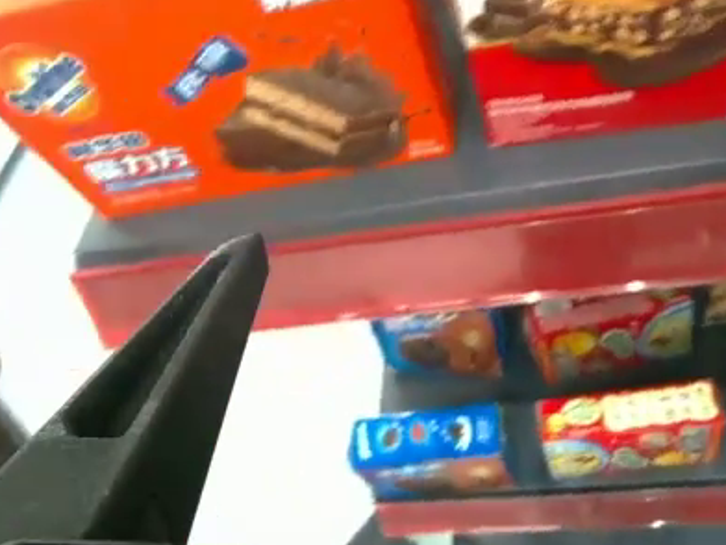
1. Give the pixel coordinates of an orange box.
(204, 75)
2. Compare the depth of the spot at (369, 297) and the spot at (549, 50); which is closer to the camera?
The spot at (549, 50).
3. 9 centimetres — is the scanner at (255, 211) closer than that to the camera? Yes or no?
No scanner in this image.
